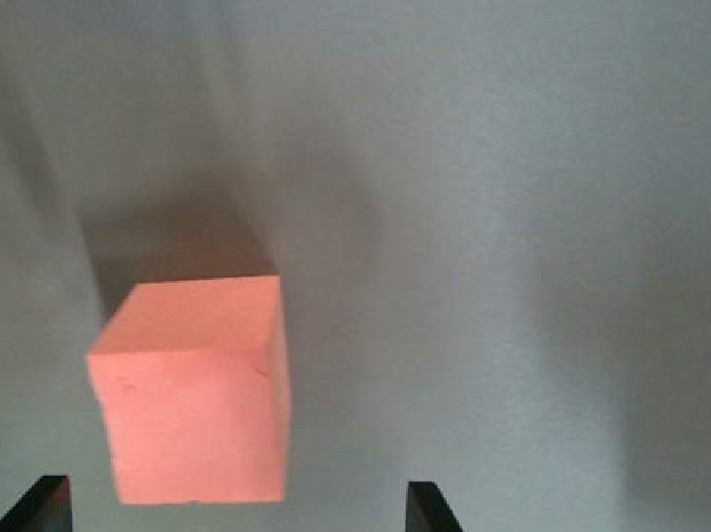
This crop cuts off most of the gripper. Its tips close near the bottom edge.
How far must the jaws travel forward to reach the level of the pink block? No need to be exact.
I'd say 16 mm.
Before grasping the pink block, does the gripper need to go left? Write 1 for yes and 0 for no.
1
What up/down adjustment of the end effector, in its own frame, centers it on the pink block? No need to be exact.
Offset is 40 mm up.
